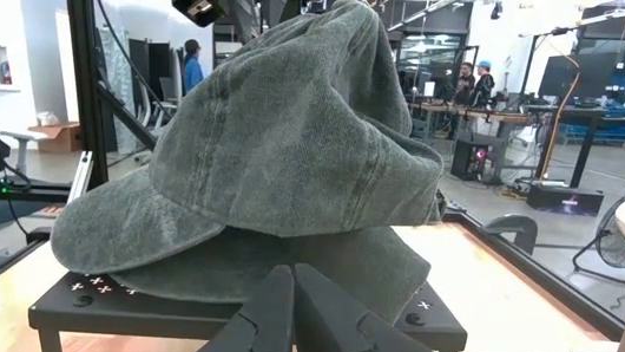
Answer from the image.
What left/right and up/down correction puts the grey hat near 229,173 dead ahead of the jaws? Left 0.024 m, up 0.013 m.
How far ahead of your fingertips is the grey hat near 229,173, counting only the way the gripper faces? 0.072 m.
